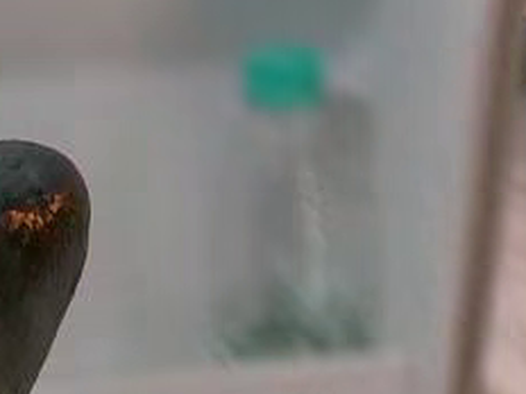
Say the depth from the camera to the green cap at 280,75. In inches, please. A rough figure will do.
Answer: 13 in
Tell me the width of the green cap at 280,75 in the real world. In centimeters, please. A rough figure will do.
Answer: 3 cm
